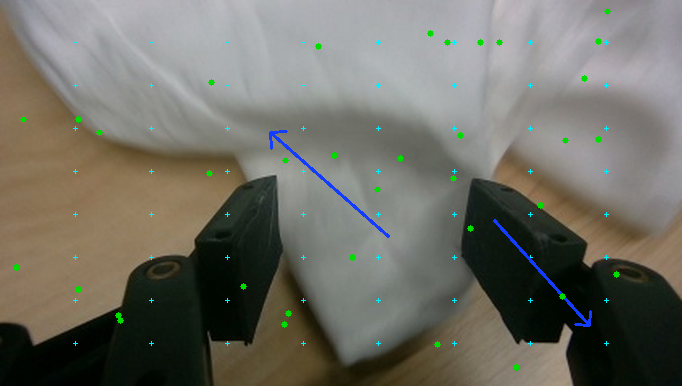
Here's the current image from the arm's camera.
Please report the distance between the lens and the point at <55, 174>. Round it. 13 cm.
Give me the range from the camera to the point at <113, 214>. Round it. 13 cm.
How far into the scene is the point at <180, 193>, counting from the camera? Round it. 12 cm.
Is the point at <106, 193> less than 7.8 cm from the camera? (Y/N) N.
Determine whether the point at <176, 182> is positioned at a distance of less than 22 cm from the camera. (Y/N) Y.
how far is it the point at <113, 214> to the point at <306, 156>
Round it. 7 cm.
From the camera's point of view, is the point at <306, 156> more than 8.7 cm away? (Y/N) Y.
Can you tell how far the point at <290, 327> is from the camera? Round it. 11 cm.
